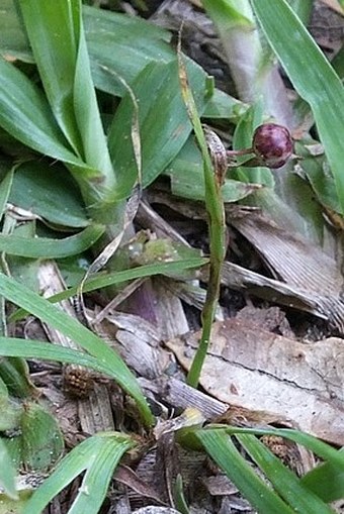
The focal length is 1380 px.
Operator: Measure the slender green stem at [215, 216] for me, longest side. [centimeters] Tell me briefly.
Robot: I make the slender green stem at [215, 216] about 3.6 centimetres.
Operator: Camera distance of the slender green stem at [215, 216] (centimeters)? Tell me briefly.
Robot: About 14.6 centimetres.
